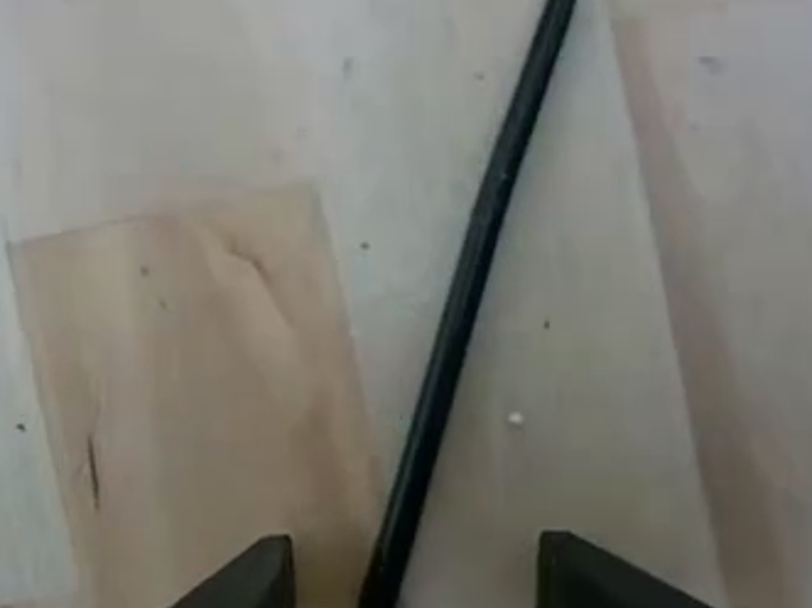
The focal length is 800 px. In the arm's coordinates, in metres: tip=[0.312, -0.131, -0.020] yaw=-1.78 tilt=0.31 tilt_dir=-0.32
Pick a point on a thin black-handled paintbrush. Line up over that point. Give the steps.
Thin black-handled paintbrush: pixel (447, 395)
Spot straight below the gripper: (416, 564)
Offset right in the picture ≈ 0.003 m
Offset up in the picture ≈ 0.023 m
Picture right, in the arm's axes = (cos(yaw), sin(yaw)) = (cos(-1.78), sin(-1.78)) = (-0.208, -0.978)
Picture up, in the arm's axes = (-sin(yaw), cos(yaw)) = (0.978, -0.208)
Move = offset right × picture right + offset up × picture up = 0.003 × (-0.208, -0.978) + 0.023 × (0.978, -0.208) = (0.022, -0.008) m
Goal = tip + move = (0.312, -0.131) + (0.022, -0.008) = (0.334, -0.139) m
Length of the move = √(0.022² + (-0.008)²) = 0.023 m
Lined up before the move (within 0.02 m)? 0.023 ≥ 0.02, so no
